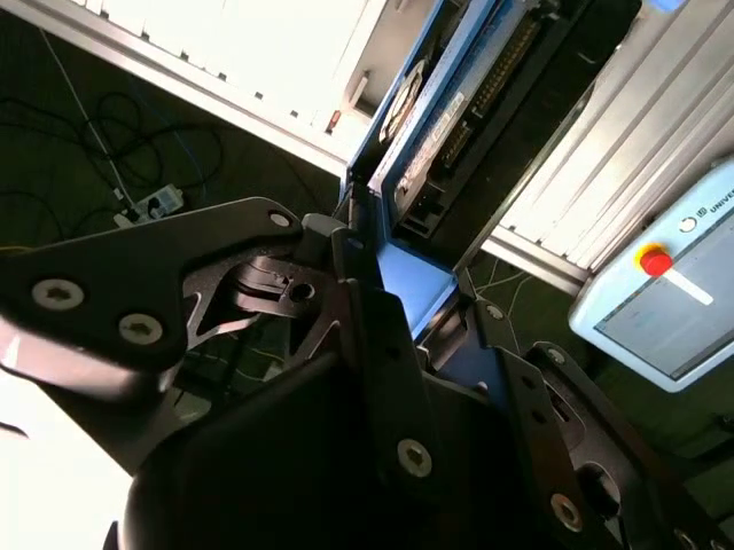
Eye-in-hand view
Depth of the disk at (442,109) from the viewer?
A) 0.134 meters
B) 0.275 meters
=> A
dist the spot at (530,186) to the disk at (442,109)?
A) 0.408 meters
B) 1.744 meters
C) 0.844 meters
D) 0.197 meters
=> A
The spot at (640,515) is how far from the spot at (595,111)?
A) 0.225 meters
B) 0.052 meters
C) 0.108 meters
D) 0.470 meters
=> D
